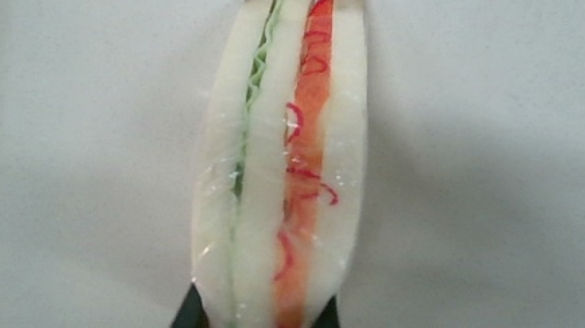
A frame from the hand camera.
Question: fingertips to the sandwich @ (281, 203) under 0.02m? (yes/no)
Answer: no

